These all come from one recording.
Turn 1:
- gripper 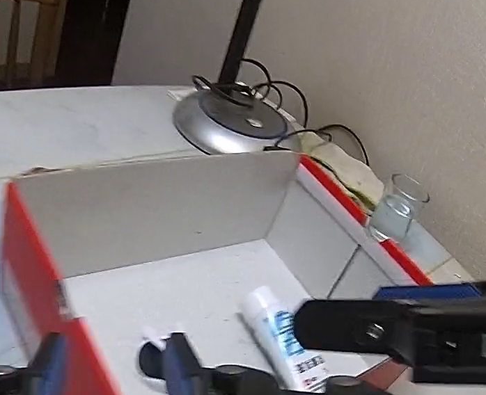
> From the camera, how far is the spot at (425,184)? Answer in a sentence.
It's 75.9 cm away.
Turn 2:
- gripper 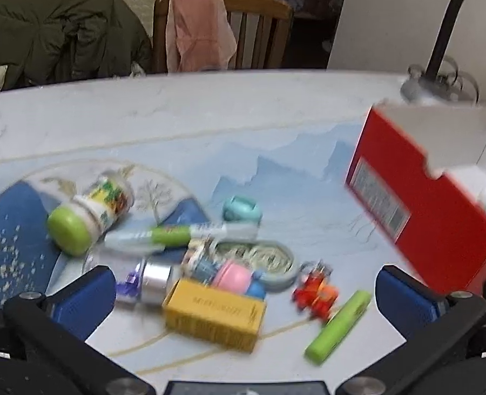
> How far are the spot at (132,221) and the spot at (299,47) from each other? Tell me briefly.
Approximately 307.2 cm.
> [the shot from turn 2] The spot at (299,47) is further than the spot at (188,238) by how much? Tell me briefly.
Approximately 277.2 cm.
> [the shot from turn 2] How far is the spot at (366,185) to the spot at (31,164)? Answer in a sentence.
That's roughly 38.5 cm.
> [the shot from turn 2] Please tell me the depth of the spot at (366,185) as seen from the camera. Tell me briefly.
Close to 44.4 cm.
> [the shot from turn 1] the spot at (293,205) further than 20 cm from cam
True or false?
True.
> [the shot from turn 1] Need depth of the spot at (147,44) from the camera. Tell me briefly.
About 116.8 cm.
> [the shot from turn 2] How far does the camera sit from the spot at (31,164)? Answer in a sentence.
I'd say 42.2 cm.
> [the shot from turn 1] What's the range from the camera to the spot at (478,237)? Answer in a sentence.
It's 70.5 cm away.
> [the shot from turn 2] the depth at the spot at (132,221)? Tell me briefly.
Depth: 38.4 cm.
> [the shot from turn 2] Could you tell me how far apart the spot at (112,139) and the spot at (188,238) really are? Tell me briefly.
roughly 19.9 cm
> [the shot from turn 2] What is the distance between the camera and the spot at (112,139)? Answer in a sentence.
It's 48.3 cm away.
